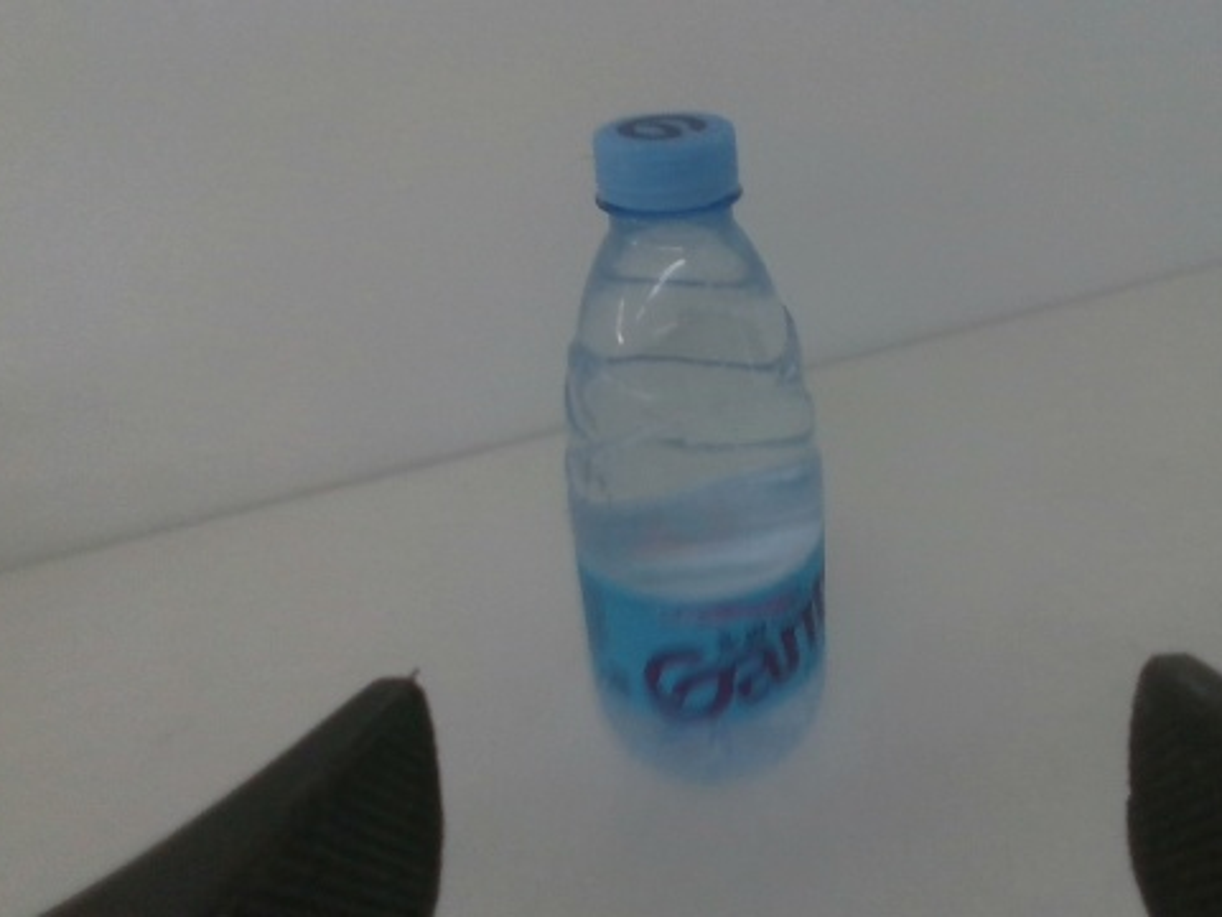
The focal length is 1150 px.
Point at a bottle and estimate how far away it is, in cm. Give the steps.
Position in the image: (691, 671)
Edges: (658, 114), (724, 778)
Apparent size = √((724 - 658)² + (778 - 114)²) = 667 px
Real size ≈ 17.4 cm
Depth = focal length · real size / apparent size = 1150 · 17.4 / 667 = 30.0 cm
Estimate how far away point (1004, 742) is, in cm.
31.8
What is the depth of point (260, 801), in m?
0.091
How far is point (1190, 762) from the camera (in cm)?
10.2
